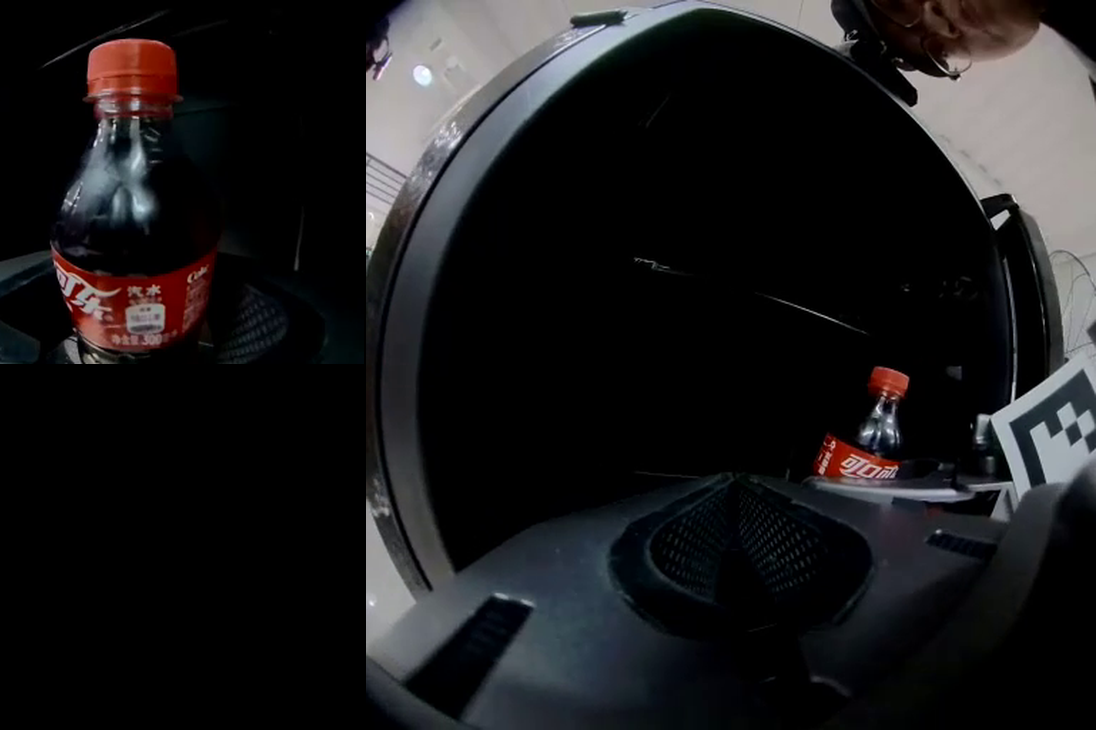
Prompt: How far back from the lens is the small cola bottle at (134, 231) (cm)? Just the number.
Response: 5.3

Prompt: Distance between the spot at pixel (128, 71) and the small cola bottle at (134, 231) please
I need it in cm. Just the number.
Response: 4.7

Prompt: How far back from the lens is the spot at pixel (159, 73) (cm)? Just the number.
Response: 5.7

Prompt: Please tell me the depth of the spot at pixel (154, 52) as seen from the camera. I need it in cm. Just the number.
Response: 5.6

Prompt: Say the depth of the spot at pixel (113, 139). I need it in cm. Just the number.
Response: 6.1

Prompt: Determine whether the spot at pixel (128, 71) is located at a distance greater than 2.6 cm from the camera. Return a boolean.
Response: True

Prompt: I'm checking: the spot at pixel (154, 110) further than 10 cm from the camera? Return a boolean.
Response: False

